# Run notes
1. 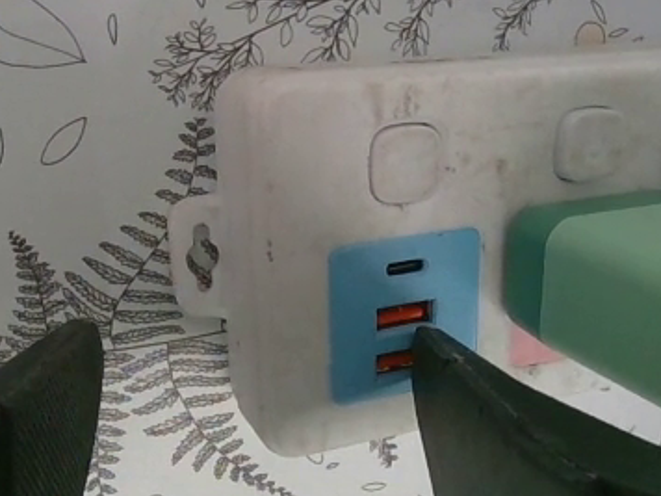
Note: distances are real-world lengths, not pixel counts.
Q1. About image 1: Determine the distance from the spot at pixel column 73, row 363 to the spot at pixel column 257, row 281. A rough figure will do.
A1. 0.04 m

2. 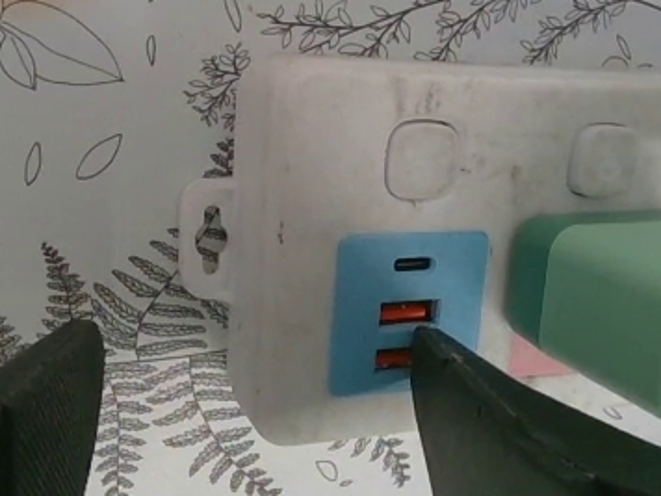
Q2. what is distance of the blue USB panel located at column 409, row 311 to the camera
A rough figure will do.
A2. 0.15 m

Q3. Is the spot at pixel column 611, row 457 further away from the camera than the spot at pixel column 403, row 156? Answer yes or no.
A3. no

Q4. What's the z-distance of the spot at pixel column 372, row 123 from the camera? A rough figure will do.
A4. 0.14 m

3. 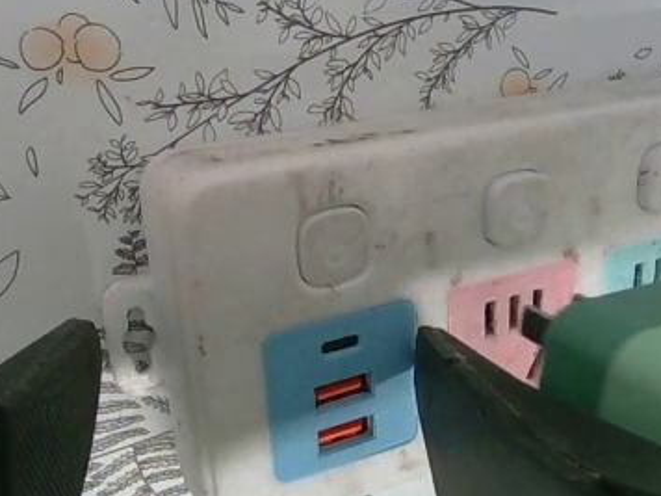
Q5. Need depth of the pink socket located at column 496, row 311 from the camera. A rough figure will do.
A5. 0.16 m

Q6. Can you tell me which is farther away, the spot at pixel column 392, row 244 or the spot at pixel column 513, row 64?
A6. the spot at pixel column 513, row 64

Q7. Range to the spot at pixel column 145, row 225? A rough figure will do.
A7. 0.14 m

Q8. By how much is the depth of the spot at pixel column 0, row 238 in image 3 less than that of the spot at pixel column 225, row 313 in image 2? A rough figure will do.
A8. 0.03 m

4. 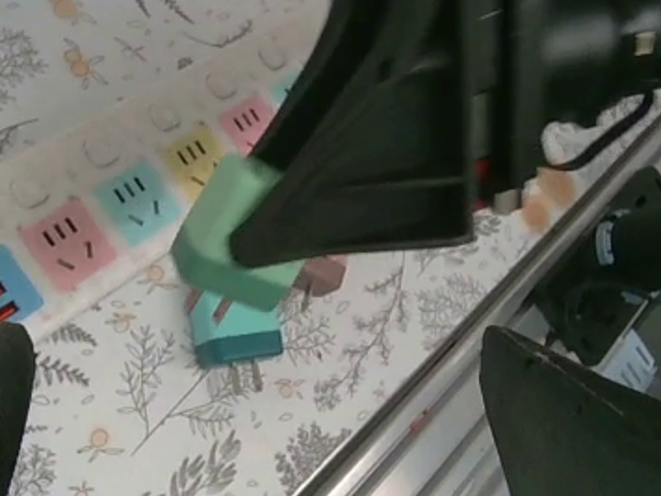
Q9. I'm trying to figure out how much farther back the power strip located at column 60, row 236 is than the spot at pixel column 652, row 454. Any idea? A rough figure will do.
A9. 0.24 m

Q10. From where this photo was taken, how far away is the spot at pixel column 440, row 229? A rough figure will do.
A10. 0.25 m

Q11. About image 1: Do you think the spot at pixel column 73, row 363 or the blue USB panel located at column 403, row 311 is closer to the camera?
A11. the spot at pixel column 73, row 363

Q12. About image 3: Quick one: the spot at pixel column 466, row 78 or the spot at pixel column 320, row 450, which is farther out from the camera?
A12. the spot at pixel column 466, row 78

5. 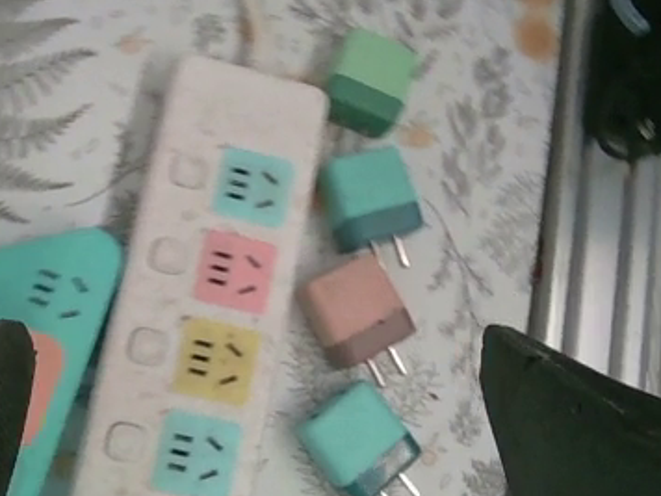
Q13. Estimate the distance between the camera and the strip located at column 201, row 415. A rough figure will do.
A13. 0.32 m

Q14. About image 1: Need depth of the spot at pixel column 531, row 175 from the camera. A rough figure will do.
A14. 0.15 m

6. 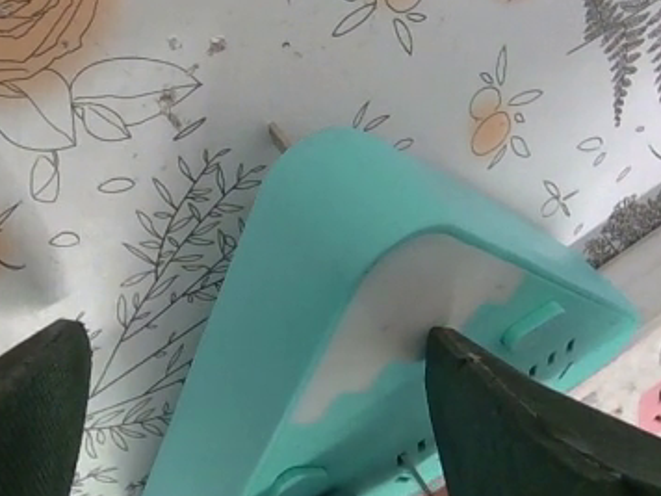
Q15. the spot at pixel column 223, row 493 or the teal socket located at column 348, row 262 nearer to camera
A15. the teal socket located at column 348, row 262

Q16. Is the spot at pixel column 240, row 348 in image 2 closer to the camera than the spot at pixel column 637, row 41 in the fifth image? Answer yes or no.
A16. yes

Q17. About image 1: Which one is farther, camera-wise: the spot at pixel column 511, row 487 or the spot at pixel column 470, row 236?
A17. the spot at pixel column 470, row 236

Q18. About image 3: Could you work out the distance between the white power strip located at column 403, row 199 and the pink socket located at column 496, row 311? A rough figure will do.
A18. 0.04 m

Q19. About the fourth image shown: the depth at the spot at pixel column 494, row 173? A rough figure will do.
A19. 0.25 m

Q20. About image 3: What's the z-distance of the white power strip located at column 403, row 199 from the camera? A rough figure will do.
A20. 0.14 m

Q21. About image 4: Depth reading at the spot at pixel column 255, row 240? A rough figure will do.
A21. 0.24 m

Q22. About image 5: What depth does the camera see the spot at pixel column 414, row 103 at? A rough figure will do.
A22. 0.42 m

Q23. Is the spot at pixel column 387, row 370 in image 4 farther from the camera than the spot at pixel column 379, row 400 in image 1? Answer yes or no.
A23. yes

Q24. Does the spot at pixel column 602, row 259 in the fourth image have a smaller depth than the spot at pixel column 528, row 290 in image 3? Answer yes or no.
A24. no

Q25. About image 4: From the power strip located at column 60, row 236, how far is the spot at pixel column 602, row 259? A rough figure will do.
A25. 0.40 m

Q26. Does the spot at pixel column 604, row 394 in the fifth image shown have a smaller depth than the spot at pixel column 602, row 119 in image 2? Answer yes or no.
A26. yes

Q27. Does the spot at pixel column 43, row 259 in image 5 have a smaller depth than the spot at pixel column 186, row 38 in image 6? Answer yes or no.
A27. no

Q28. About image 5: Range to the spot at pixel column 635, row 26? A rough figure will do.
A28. 0.45 m

